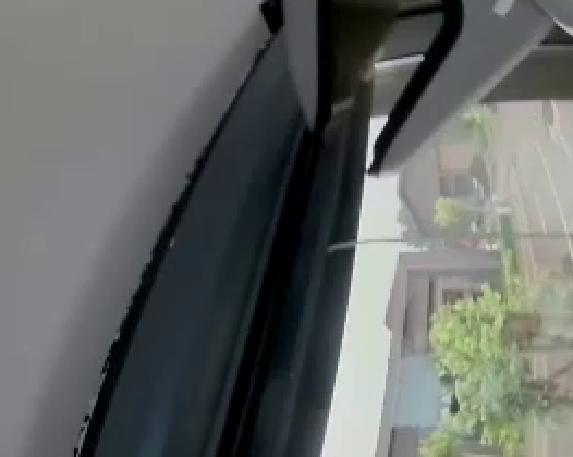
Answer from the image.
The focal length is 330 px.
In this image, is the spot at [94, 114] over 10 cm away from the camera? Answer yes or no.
yes

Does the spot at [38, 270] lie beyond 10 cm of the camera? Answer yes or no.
yes

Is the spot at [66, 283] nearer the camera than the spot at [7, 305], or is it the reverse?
the spot at [7, 305]

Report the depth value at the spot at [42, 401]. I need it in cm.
12.8 cm

